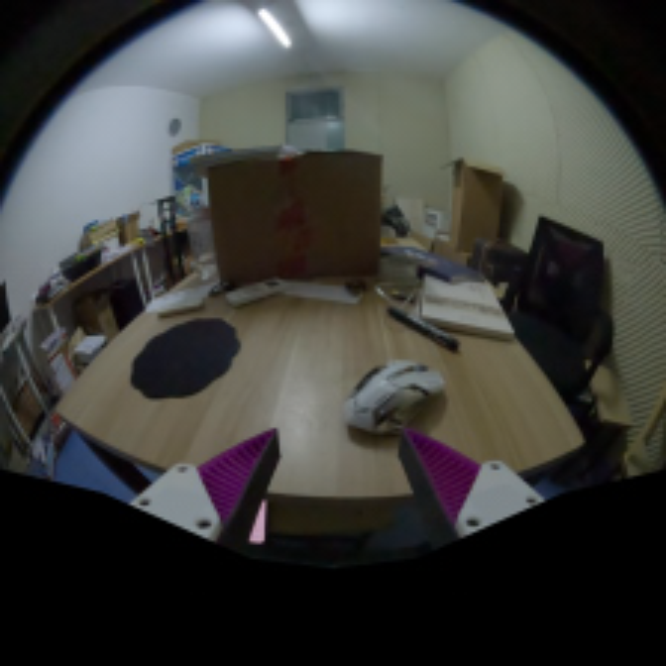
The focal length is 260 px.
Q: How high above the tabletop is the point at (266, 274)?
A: It's 0.016 m up.
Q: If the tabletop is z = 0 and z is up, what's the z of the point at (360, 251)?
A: Its height is 0.061 m.
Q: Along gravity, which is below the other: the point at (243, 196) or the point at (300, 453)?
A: The point at (300, 453) is lower.
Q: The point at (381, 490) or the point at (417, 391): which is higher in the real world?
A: The point at (417, 391) is higher.
